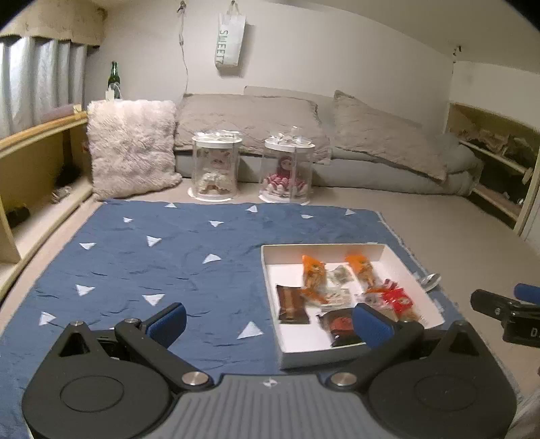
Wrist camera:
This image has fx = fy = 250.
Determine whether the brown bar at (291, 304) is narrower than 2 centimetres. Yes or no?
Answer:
no
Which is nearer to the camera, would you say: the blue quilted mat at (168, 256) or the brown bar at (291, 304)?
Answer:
the brown bar
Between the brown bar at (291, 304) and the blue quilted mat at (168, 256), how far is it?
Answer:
12 inches
